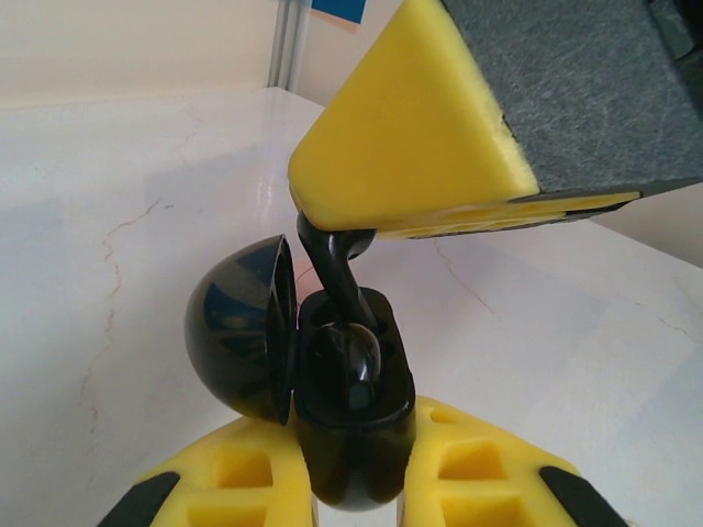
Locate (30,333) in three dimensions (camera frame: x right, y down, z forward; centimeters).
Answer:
(-16.4, 3.7, 21.7)

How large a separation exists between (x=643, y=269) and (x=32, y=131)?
0.63 meters

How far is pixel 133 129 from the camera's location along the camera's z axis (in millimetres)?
448

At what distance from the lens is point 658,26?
0.209 feet

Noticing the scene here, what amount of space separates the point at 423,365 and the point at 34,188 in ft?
1.02

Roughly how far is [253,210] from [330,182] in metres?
0.31

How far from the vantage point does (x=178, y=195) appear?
1.188 feet

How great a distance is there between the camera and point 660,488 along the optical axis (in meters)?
0.23

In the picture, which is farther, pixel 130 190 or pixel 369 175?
pixel 130 190

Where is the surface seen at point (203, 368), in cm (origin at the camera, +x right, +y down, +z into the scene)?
(-2.2, 1.6, 6.5)

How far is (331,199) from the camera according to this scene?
0.07 meters

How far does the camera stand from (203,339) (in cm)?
6.5

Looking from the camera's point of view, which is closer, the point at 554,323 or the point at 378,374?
the point at 378,374

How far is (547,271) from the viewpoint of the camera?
414 mm

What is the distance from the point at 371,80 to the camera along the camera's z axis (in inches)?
2.57

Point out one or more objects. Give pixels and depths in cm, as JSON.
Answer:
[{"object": "black charging case", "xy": [354, 423], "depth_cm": 6.5}]

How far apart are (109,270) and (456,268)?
0.872 ft

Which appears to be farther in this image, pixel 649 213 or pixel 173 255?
pixel 649 213
